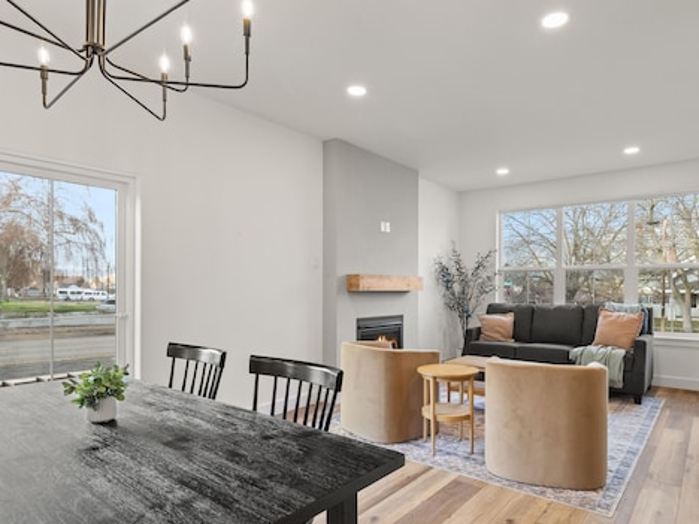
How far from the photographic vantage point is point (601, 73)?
3.07 meters

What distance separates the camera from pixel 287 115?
410 cm

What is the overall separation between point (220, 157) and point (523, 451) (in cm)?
316

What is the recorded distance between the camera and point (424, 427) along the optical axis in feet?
11.1

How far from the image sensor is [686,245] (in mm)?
4992

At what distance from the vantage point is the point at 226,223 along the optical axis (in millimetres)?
3888

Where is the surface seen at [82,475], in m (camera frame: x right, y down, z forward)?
(-0.62, 0.50, 1.10)

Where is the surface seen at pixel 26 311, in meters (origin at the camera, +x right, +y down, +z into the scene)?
(-1.95, 0.31, 2.93)

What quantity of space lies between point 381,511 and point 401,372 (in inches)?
43.0

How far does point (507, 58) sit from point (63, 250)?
315 cm

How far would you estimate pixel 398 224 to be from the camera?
540cm

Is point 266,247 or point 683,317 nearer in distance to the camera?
point 266,247

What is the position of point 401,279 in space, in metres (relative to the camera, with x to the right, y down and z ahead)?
(0.61, 0.21, 5.17)

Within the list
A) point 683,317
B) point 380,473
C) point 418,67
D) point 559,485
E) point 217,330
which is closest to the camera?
point 380,473

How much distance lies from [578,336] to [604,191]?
1.90m

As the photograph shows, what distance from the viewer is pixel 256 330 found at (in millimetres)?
4039

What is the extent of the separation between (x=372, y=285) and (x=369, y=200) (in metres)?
0.96

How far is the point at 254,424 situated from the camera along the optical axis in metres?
1.47

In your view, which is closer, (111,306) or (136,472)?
(136,472)

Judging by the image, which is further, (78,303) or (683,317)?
(683,317)

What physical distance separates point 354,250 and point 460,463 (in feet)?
8.16

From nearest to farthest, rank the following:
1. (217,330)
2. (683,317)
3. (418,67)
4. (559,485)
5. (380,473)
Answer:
(380,473) → (559,485) → (418,67) → (217,330) → (683,317)

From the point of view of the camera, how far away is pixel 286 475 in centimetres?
106
